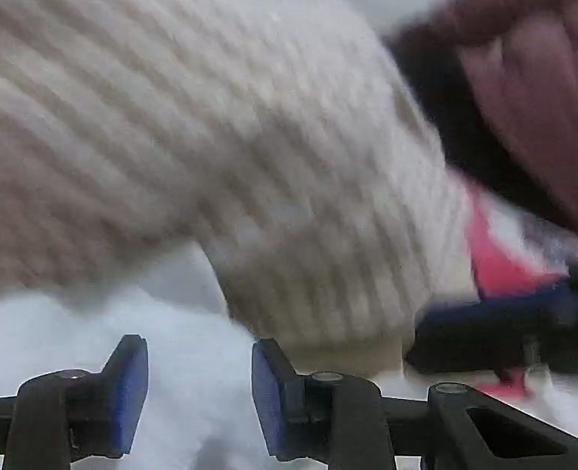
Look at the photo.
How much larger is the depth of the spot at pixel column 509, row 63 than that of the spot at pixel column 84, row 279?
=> 539 millimetres farther.
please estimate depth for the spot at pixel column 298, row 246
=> Approximately 226 millimetres.
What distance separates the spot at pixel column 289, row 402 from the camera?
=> 107 millimetres.
